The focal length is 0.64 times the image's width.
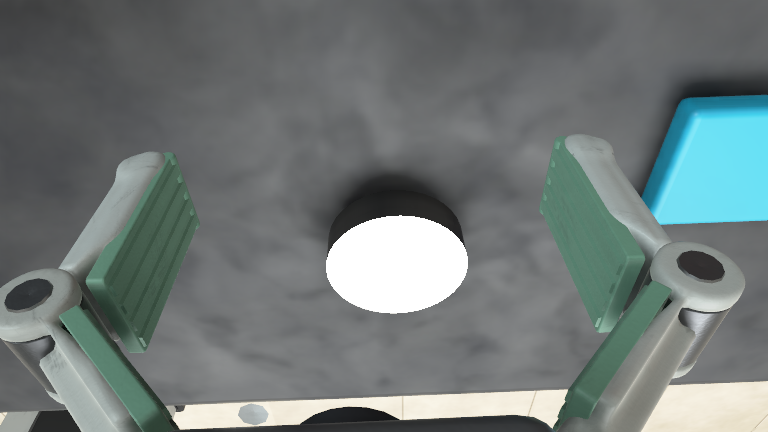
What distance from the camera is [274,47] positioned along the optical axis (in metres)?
0.154

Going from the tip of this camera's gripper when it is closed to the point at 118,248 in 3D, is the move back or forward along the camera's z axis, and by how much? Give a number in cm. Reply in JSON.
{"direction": "back", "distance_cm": 3.5}

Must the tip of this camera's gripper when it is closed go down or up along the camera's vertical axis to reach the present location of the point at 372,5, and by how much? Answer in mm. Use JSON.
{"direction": "up", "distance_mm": 52}

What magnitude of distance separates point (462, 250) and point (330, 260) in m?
0.051

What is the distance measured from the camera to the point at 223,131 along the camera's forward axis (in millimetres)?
172

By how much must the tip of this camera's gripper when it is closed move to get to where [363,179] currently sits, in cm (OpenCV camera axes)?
(-0.3, -0.4, 5.2)

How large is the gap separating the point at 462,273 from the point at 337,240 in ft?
0.173

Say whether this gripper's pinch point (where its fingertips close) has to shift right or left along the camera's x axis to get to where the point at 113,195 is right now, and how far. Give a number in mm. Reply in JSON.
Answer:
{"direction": "left", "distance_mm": 57}

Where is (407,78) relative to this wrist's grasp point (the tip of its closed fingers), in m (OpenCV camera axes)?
(0.012, -0.035, 0.026)

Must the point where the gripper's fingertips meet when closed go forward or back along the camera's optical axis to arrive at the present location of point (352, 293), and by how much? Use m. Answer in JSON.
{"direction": "forward", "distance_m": 0.072}

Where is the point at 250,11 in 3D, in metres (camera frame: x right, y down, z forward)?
(-0.039, -0.060, 0.146)

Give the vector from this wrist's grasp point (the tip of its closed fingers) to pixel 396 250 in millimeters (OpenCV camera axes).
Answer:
(9, 23, 56)

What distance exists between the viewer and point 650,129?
17.7cm

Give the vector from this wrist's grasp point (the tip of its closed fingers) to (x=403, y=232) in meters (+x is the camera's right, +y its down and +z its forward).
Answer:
(0.012, 0.016, 0.050)

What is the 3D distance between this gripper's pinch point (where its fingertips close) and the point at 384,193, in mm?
55

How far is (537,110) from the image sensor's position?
0.171 meters

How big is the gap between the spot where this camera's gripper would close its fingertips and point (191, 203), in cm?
4.8

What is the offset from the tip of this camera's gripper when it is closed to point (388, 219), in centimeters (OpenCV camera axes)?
(0.6, 1.1, 4.5)

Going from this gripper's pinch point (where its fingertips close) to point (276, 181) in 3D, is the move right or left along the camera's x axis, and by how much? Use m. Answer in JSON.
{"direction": "left", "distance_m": 0.036}

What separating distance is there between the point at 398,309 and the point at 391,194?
0.055 m
